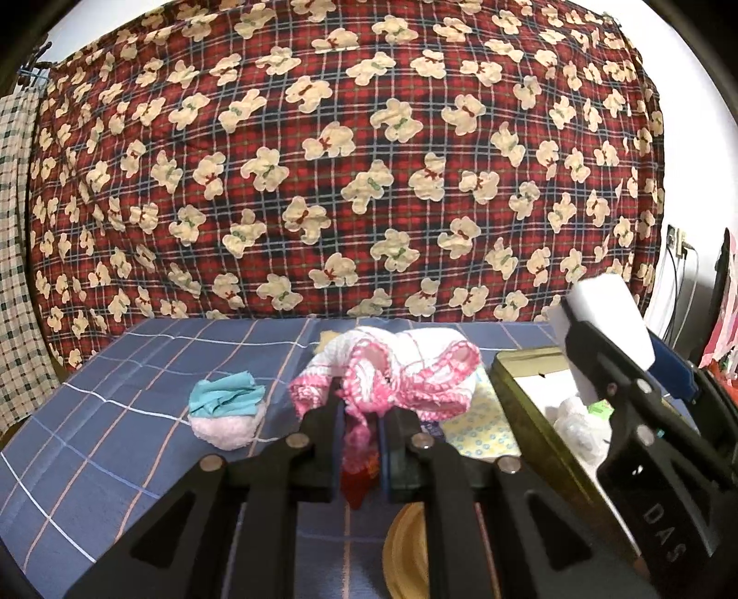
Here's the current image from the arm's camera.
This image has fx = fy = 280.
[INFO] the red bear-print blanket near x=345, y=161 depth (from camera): 36.3 centimetres.
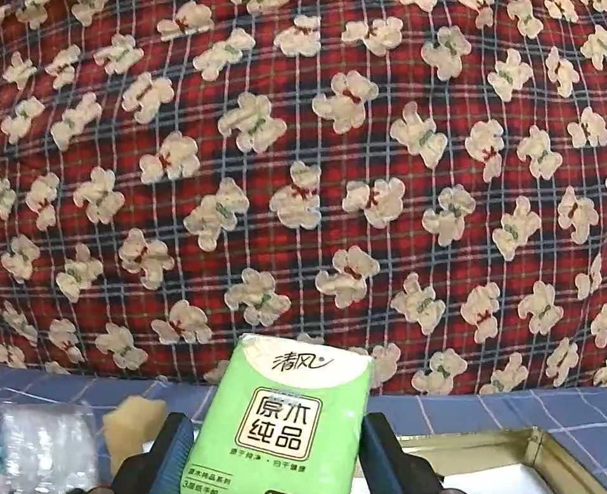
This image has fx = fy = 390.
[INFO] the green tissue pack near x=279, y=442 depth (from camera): 9.8 centimetres.
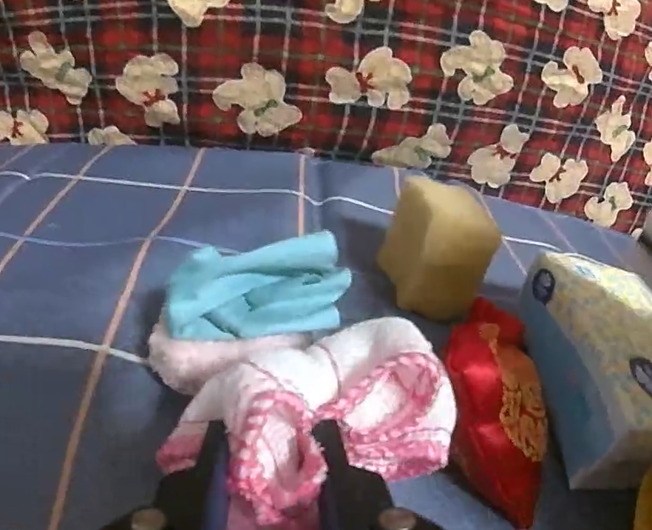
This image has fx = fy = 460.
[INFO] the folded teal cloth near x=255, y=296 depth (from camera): 16.8 centimetres.
